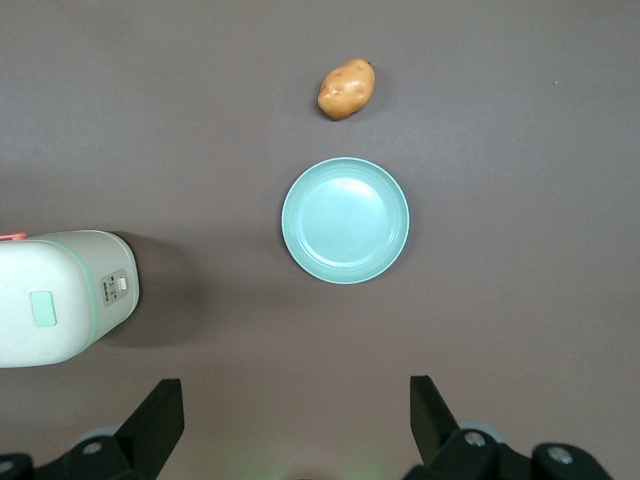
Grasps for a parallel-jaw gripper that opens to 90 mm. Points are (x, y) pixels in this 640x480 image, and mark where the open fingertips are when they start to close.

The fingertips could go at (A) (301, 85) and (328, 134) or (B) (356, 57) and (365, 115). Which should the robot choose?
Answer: B

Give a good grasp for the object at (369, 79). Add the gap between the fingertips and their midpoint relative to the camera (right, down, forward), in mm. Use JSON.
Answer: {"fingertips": [[332, 66], [361, 117]], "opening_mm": 86, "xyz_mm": [34, -222, 574]}

